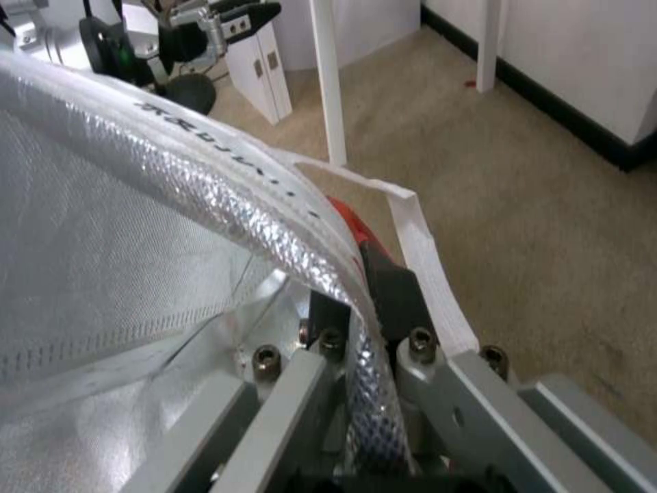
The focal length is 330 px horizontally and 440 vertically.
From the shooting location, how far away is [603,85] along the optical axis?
76.9cm

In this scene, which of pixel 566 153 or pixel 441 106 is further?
pixel 441 106

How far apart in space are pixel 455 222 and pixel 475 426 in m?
0.79

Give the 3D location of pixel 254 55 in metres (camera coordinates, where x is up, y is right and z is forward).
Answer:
(0.480, -0.246, 1.086)

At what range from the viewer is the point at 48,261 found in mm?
152

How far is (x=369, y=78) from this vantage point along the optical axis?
48.51 inches

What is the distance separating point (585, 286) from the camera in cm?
65.9

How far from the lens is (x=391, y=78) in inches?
47.17

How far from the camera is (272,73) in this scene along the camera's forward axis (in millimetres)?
1142

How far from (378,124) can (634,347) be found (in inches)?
30.02

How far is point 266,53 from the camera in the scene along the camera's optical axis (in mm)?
1107

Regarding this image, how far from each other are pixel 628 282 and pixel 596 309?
0.283ft

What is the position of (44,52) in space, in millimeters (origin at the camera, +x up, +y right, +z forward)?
(131, -250, 289)

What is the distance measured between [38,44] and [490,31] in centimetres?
103.4

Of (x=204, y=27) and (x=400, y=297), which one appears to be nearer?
(x=400, y=297)

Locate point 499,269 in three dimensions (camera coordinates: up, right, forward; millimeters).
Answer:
(-33, 371, 718)

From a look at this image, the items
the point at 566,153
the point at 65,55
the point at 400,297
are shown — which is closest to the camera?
the point at 400,297

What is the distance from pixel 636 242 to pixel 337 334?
867mm

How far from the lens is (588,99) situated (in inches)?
32.05

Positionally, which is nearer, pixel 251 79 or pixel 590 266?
pixel 590 266

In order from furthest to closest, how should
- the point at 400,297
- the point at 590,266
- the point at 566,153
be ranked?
the point at 566,153
the point at 590,266
the point at 400,297

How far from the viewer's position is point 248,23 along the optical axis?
0.31 metres

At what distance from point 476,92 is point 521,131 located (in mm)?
196
